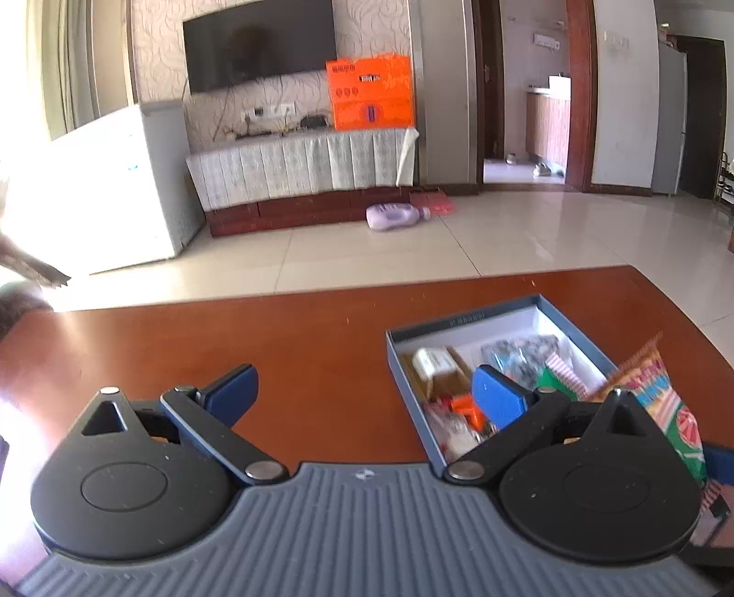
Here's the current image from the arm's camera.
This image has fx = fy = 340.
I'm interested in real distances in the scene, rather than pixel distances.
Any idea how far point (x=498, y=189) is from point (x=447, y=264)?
The actual distance between point (x=498, y=189) and point (x=447, y=264) is close to 1.21 meters.
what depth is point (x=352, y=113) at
Measured from the camera, point (x=352, y=113) is 1.55 meters away.
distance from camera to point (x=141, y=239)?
The picture puts point (x=141, y=239) at a depth of 1.57 meters.
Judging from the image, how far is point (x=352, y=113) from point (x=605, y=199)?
A straight line from point (x=352, y=113) to point (x=605, y=199) would be 2.00 meters long.
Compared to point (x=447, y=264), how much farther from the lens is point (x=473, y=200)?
Point (x=473, y=200) sits deeper in the scene than point (x=447, y=264), by 0.66 meters.
